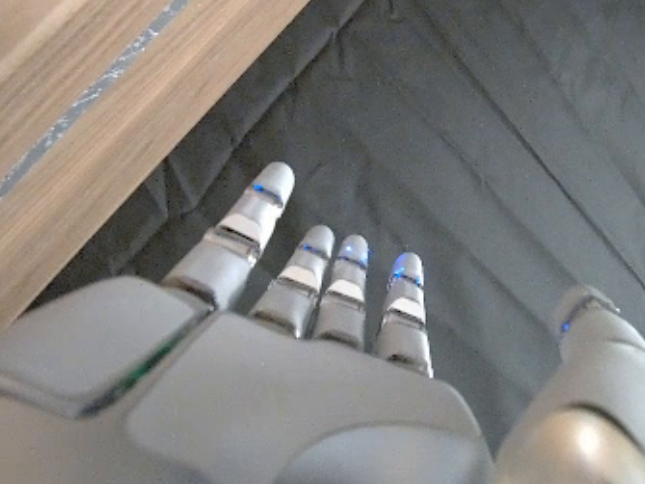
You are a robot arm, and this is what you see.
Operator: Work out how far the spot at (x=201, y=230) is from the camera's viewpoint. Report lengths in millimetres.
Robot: 552 millimetres
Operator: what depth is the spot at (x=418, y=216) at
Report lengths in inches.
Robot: 22.8 inches
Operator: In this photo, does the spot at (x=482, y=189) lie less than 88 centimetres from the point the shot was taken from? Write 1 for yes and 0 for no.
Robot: 1
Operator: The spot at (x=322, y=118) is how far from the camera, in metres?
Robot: 0.557 metres
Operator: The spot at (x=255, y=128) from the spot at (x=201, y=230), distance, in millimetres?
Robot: 135 millimetres
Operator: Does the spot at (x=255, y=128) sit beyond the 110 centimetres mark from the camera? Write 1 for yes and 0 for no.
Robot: 0
